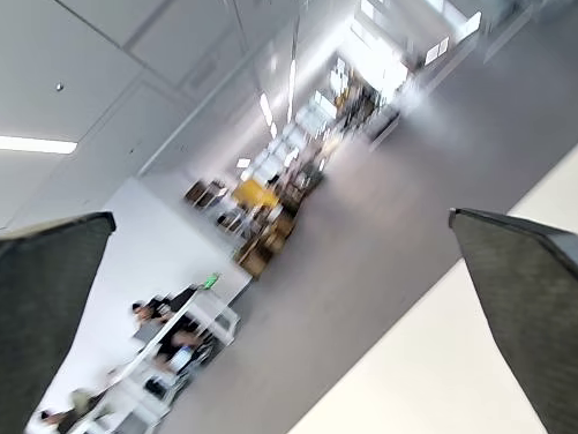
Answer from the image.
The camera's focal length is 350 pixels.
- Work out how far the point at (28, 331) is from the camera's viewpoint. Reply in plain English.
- Along the camera's viewing axis, the point at (28, 331) is 6.6 centimeters out.
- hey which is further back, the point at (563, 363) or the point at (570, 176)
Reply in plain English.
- For the point at (563, 363) versus the point at (570, 176), the deeper object is the point at (570, 176).
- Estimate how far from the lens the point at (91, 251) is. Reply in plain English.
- The camera sees the point at (91, 251) at a depth of 8.9 centimeters.
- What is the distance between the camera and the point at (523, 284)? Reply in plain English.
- The camera sees the point at (523, 284) at a depth of 6.5 centimeters.
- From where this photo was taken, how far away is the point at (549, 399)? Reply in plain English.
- The z-distance from the camera to the point at (549, 399) is 5.9 centimeters.
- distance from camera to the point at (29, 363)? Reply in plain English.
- The depth of the point at (29, 363) is 6.6 centimeters.
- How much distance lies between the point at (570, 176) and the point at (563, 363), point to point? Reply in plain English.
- The actual distance between the point at (570, 176) and the point at (563, 363) is close to 42.0 centimeters.
